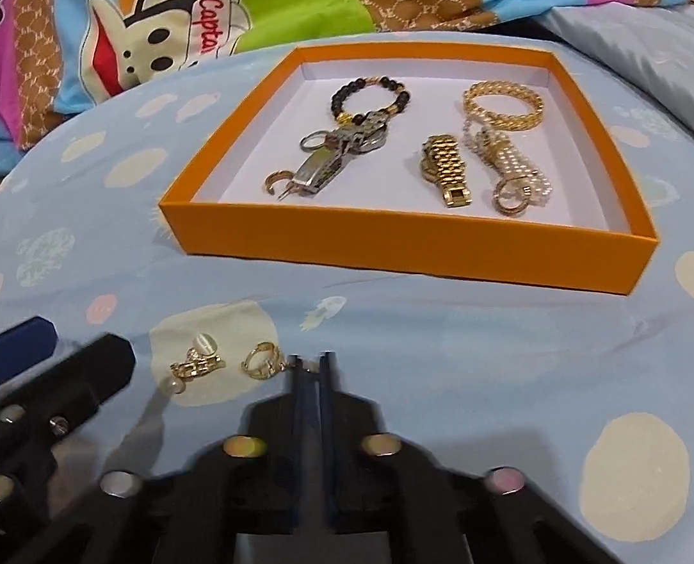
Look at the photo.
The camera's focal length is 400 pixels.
Query: What's the z-distance of pixel 34,74 from the camera? Tell me briefly.
Result: The depth is 35.4 cm.
Query: Not the pixel distance, the real one: how far is pixel 442,58 from pixel 97,266? Tell me briefly.
Result: I'd say 27.4 cm.
Query: Calculate the distance from pixel 417,145 to pixel 535,273. Tell me briefly.
Result: Somewhere around 11.2 cm.
Query: I'd like the distance from the camera to pixel 442,58. Tell me briefly.
Result: About 26.0 cm.
Query: Give me the range from the camera to pixel 626,86. Tell me briefly.
Result: I'd say 25.9 cm.
Query: Tell me the distance between pixel 626,86 and pixel 34,74. Tell me briefly.
Result: Roughly 68.7 cm in a straight line.
Query: Which of pixel 417,145 and pixel 535,273 is at the greater distance from the camera? Tell me briefly.
Result: Pixel 417,145 is deeper.
